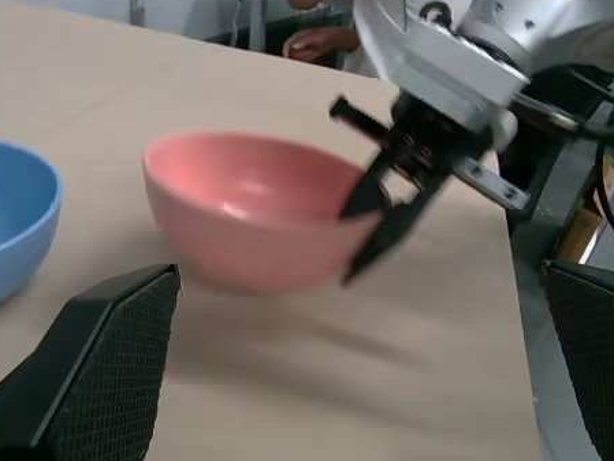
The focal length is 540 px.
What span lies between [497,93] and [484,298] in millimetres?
152

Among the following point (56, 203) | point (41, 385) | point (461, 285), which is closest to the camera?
point (41, 385)

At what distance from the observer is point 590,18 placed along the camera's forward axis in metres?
0.28

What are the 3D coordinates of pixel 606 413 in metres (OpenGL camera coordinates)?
(0.045, -0.028, -0.079)

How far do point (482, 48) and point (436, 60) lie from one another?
26mm

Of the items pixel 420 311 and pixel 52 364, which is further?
pixel 420 311

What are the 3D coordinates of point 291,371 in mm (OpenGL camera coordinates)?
(-7, -71, -270)

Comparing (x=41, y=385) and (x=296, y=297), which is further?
(x=296, y=297)

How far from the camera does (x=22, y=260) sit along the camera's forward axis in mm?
255

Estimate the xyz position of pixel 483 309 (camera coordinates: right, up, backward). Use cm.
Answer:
(11.1, -5.0, -33.5)

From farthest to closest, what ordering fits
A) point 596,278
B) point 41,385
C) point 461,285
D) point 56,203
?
point 461,285 > point 56,203 > point 596,278 > point 41,385

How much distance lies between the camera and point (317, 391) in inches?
10.33

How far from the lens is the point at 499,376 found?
29.0cm

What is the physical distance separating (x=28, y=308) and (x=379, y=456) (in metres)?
0.19

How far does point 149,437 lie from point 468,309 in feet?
0.91

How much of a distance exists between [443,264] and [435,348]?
0.277 ft

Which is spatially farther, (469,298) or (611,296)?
(469,298)

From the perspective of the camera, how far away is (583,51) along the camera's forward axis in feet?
0.98

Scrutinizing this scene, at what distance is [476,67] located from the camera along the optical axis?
0.24m

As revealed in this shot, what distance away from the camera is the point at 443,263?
372 mm

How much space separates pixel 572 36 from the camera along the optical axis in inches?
11.09

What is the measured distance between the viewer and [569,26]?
276 mm

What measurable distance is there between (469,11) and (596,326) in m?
0.23
